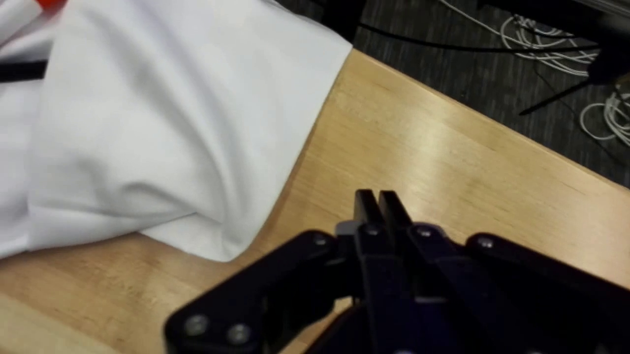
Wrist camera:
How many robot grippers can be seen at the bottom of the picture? Just one
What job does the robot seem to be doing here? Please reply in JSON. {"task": "handling a white cloth on a table, possibly to fold or straighten it"}
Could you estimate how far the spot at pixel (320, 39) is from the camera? 279 mm.
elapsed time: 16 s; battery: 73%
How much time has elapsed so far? The elapsed time is 16 seconds.
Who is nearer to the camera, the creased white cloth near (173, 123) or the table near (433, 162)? The creased white cloth.
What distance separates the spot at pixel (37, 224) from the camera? 212 mm.
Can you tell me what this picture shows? A black gripper is held over a light wooden table with a rumpled white cloth on it, and there are loose white cables on the dark floor beyond.
